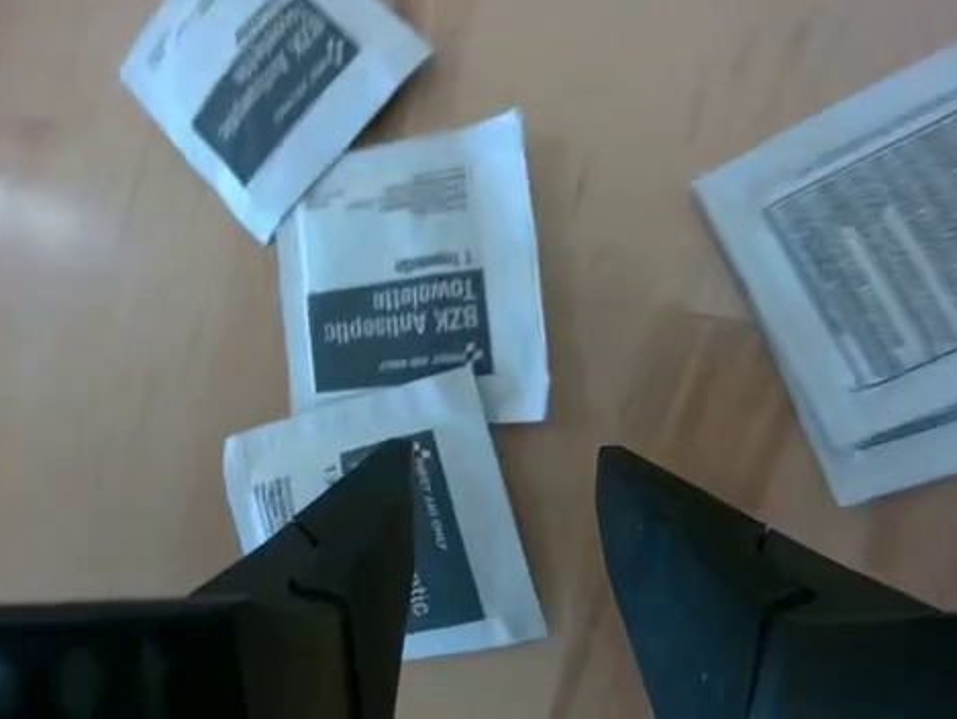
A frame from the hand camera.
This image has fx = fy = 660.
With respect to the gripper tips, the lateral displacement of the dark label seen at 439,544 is 0.013 metres to the left.
